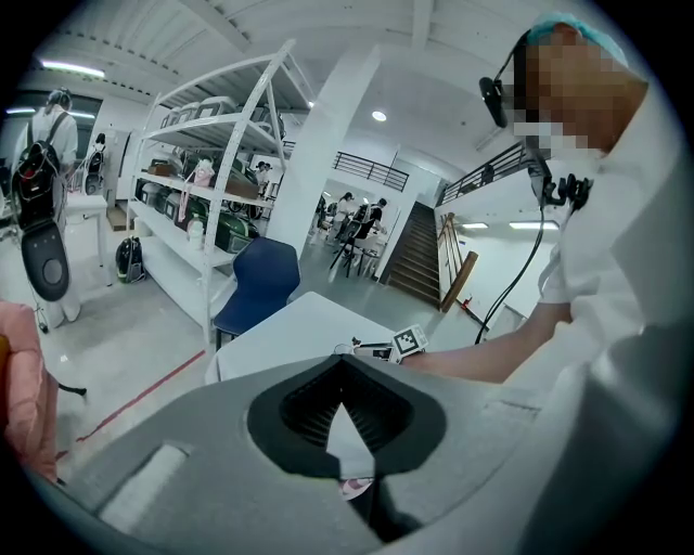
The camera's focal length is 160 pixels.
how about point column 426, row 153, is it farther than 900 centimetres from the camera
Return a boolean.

false

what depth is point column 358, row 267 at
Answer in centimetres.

about 323.0 centimetres

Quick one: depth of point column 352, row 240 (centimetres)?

about 252.2 centimetres

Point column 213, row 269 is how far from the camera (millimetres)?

about 1547 millimetres

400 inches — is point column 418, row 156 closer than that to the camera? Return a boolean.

true

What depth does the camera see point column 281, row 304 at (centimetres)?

about 108.5 centimetres

